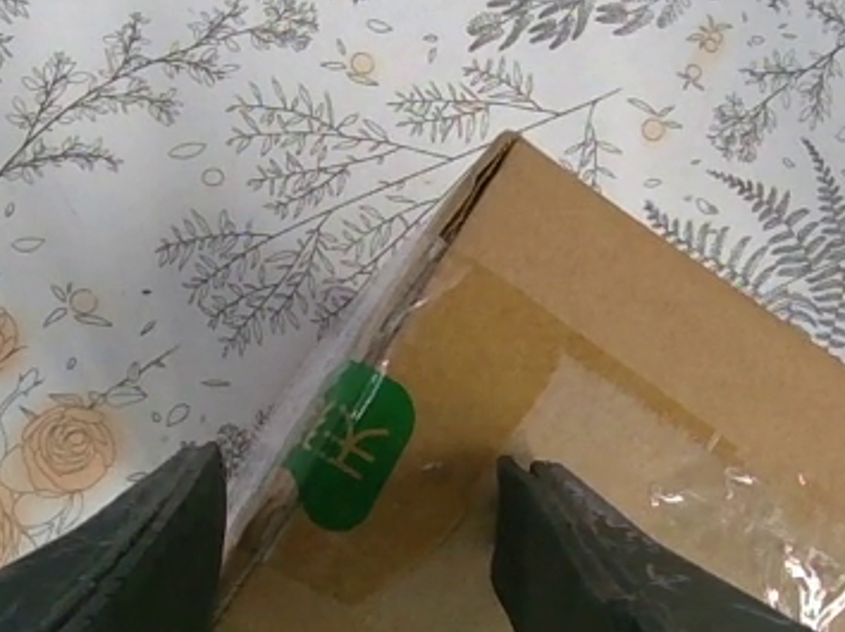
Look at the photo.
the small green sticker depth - 0.145 m.
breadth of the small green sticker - 0.013 m.
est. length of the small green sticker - 0.023 m.
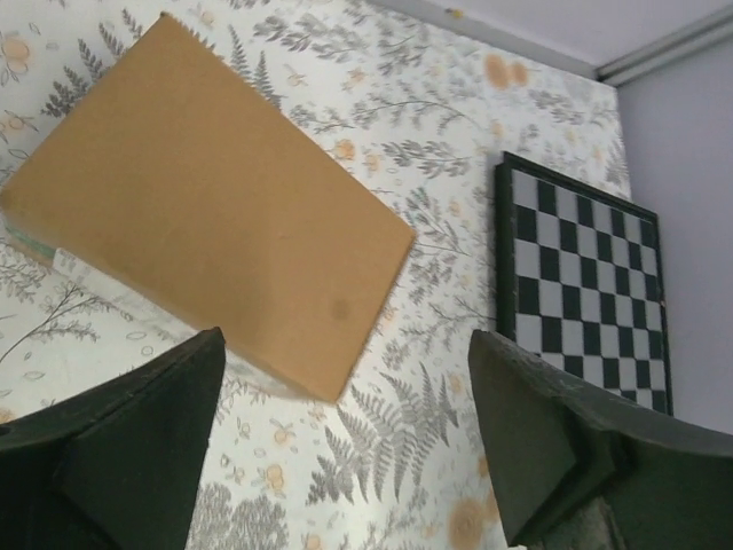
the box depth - 0.223 m.
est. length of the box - 0.175 m.
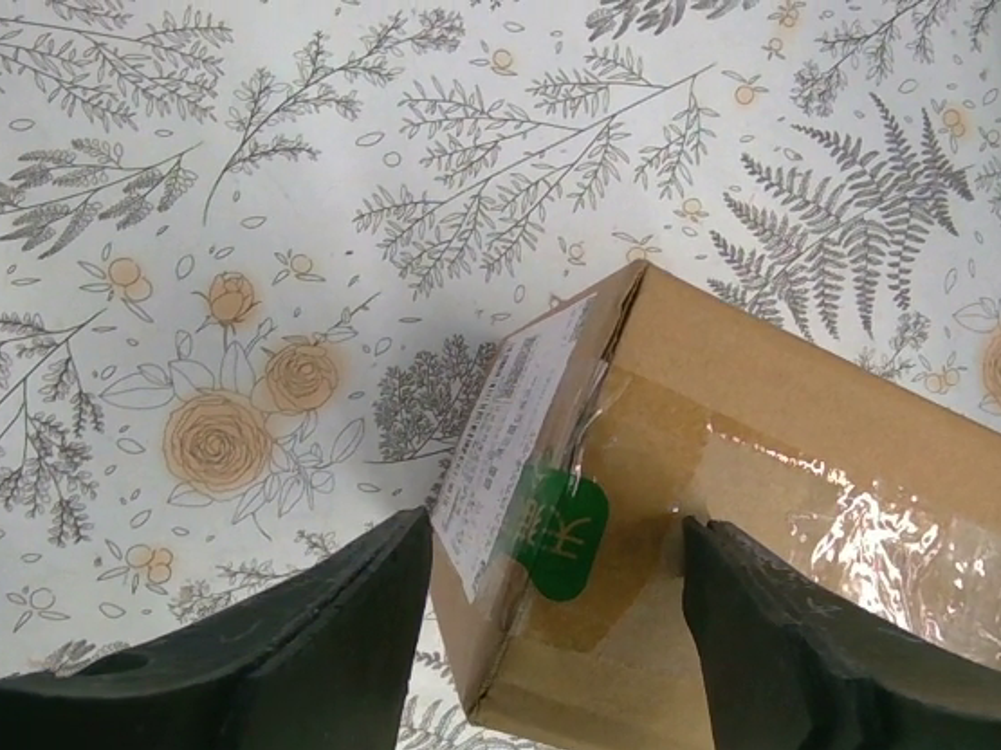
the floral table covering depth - 0.292 m.
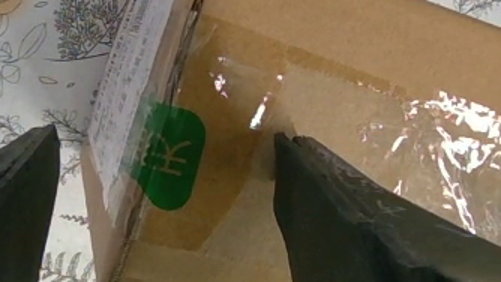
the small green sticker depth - 0.147 m.
